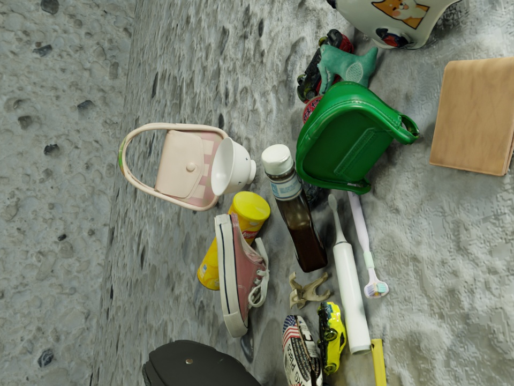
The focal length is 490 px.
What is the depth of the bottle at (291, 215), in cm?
65.2
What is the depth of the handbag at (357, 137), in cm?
59.2
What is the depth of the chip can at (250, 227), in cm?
93.7
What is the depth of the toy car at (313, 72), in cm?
75.5
